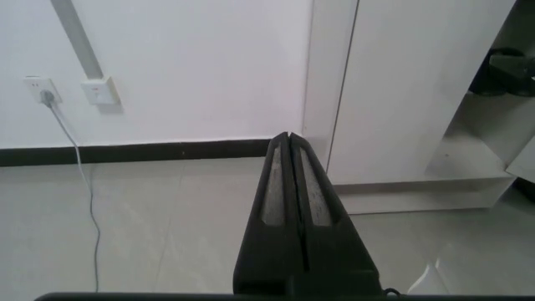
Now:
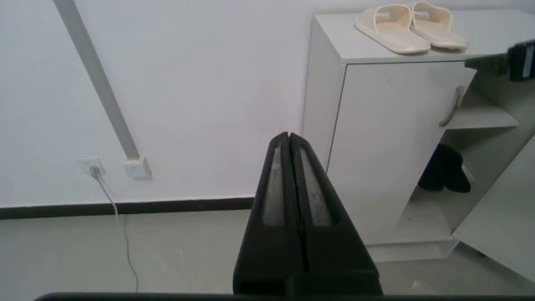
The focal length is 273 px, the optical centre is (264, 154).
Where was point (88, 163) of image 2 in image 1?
[37, 85]
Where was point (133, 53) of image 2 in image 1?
out of view
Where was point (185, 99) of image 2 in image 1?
out of view
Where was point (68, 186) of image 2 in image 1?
[17, 120]
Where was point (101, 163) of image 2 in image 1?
[55, 86]
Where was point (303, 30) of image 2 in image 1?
out of view
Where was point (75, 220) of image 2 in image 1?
[30, 170]
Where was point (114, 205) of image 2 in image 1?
[77, 148]
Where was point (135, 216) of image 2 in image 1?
[103, 165]
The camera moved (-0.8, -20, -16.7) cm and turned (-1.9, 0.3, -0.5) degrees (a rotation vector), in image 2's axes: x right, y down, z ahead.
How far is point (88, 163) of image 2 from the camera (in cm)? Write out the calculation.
In image 1: (37, 85)
Lens distortion: small
Corrected for the turn = (37, 85) rotated by (1.9, -0.3, 0.5) degrees = (33, 73)
Shift in y = 73 - 163 = -90 px
Pixels from centre = 73 - 154 = -81 px
Depth = (focal length × move down - pixels from centre × move ahead) / shift = (273 × (-20) - (-81) × (-16.7)) / (-90) = (-5460 - 1352.7) / (-90) = -6812.7 / (-90) = 75.7 cm
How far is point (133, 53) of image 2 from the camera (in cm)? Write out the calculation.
In image 1: out of view, so can't triangulate
Depth by eye ≈ 57.1 cm
